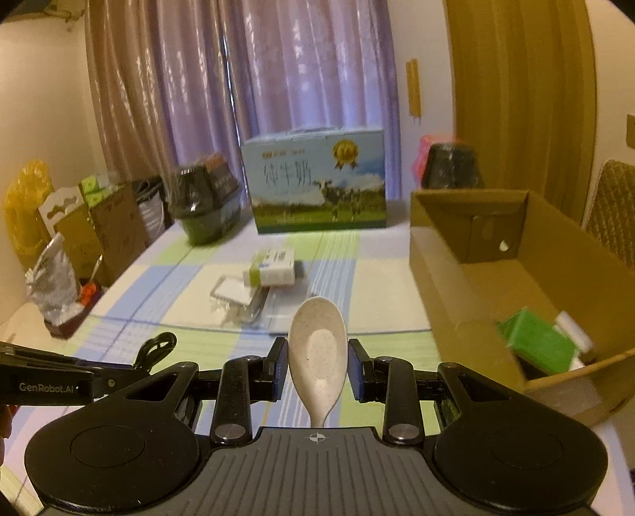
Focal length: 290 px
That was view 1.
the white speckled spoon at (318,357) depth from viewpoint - 5.4 inches
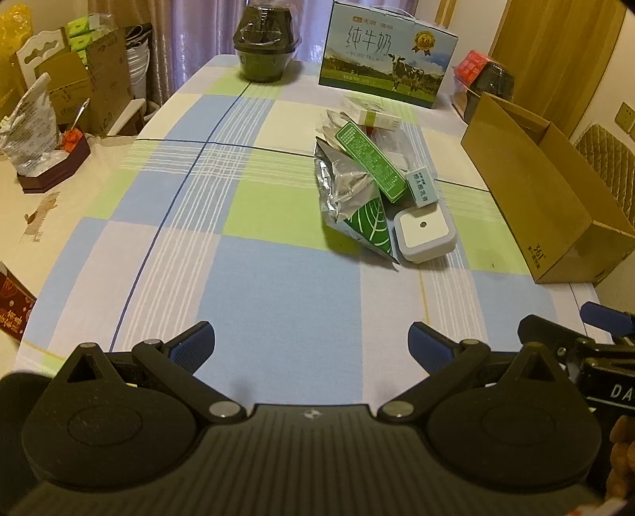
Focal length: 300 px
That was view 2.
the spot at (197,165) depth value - 14.5 inches
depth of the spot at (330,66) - 21.4 inches
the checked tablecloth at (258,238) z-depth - 12.1 inches
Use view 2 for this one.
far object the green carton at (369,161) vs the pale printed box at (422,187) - The green carton
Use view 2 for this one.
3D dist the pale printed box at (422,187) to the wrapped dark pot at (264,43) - 16.8 inches
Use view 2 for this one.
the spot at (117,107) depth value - 37.6 inches
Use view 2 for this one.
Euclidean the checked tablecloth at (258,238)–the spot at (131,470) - 11.0 inches
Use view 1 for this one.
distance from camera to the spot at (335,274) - 18.8 inches
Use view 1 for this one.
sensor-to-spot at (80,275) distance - 39.3 inches
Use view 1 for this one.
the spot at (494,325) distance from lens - 6.7 inches
